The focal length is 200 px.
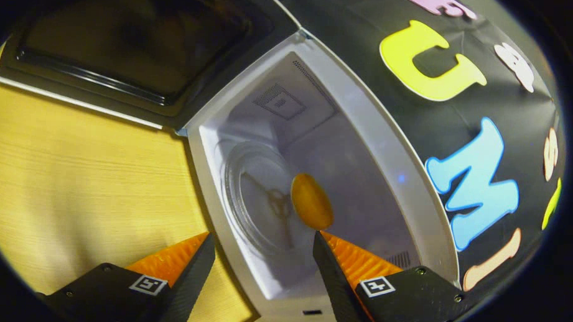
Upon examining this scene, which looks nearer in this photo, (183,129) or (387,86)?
(183,129)

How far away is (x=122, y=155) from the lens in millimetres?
174

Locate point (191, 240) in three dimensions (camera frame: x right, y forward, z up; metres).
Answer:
(-0.071, 0.128, -0.071)

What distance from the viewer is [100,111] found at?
158mm

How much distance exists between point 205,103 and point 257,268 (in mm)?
241

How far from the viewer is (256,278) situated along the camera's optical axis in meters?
0.188

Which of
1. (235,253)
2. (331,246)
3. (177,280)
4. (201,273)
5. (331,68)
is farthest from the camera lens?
(235,253)

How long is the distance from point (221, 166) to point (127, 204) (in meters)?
0.132

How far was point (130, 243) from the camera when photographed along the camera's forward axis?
5.31 inches

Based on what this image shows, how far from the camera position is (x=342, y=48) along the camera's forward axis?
531 millimetres

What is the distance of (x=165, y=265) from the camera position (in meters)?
0.087

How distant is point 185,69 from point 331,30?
60.3cm

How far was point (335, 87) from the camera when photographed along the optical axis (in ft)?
0.545

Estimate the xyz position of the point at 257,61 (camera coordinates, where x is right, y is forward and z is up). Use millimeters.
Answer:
(-31, 203, 131)

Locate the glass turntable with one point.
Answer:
(259,200)

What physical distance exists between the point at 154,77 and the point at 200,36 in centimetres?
7.5

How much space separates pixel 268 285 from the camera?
0.189 m

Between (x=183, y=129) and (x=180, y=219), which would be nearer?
(x=180, y=219)
